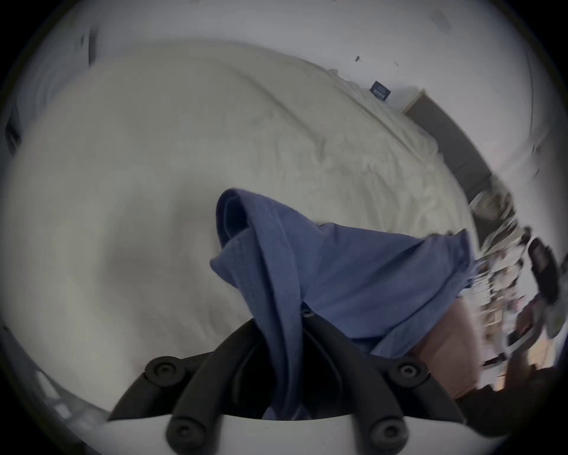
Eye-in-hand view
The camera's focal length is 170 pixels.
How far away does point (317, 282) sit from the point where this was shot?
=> That's 0.133 m.
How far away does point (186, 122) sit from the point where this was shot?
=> That's 0.144 m.
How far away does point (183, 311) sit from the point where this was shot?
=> That's 0.093 m.
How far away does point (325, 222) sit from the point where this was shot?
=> That's 0.162 m.
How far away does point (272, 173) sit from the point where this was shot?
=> That's 0.161 m.
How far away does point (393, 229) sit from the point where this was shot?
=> That's 0.207 m.
